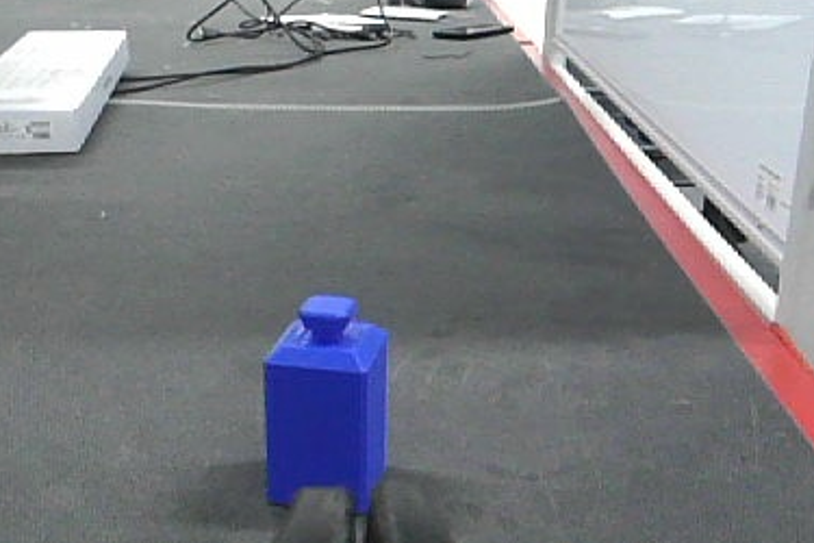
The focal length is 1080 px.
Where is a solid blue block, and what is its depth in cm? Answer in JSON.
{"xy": [326, 370], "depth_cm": 44.5}
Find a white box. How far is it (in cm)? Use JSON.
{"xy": [37, 103], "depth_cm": 109.8}
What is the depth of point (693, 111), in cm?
94.4
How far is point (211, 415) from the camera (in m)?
0.556
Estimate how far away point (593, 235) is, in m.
0.838
